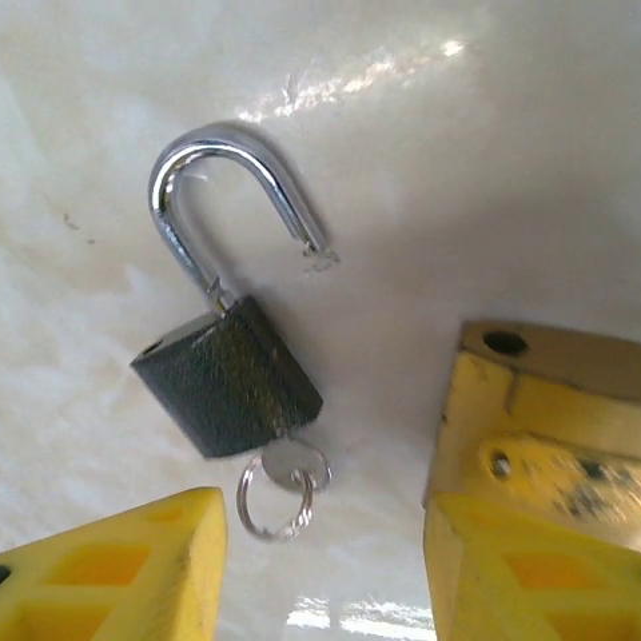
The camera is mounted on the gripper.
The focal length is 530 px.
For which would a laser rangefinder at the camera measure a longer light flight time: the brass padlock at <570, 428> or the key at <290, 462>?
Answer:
the key
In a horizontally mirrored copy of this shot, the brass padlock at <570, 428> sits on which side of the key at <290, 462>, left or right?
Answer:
left
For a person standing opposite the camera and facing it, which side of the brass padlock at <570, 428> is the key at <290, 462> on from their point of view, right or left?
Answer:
right
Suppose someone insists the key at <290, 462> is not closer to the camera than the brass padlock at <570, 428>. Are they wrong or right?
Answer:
right
